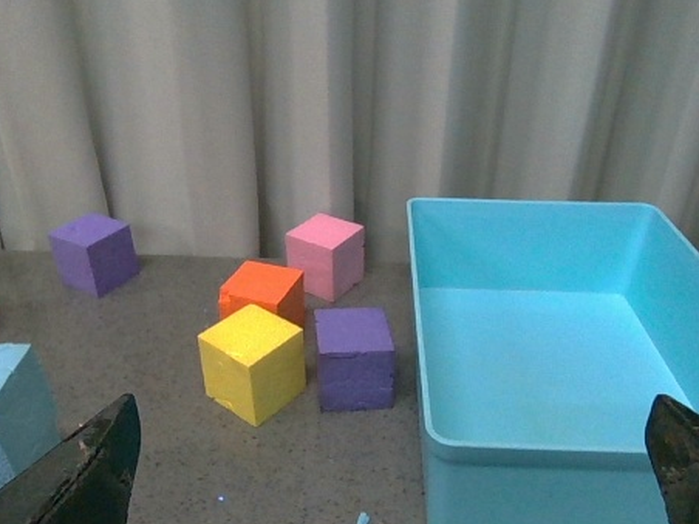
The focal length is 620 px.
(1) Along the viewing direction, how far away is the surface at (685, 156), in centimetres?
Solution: 64.4 cm.
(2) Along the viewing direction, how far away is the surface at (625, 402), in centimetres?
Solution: 50.2 cm.
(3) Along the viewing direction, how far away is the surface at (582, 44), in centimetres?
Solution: 59.7 cm.
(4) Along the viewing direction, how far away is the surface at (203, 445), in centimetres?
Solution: 45.5 cm.
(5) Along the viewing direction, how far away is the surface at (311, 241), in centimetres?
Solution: 61.7 cm.
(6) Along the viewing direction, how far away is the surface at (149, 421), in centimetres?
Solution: 47.5 cm.
